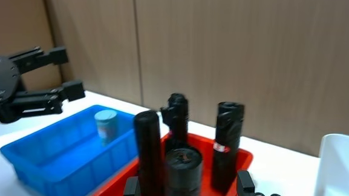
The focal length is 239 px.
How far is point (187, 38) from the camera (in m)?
0.59
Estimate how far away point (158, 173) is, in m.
0.39
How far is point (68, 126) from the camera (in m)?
0.55
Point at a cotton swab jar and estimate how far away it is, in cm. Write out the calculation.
Pixel: (104, 125)
Opposite edges: (97, 129), (117, 124)
Span in pixels = √((117 - 97)² + (129 - 124)²) = 21 px
Physical span ≈ 4.4 cm
Distance from the camera = focal length · physical span / span in pixels = 239 · 4.4 / 21 = 50.1 cm
